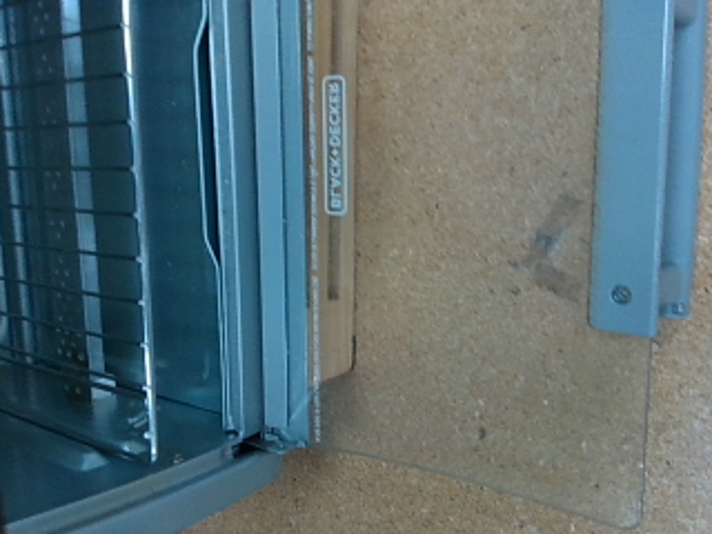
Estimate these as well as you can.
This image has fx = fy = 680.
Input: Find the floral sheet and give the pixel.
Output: I don't see any floral sheet in this image.
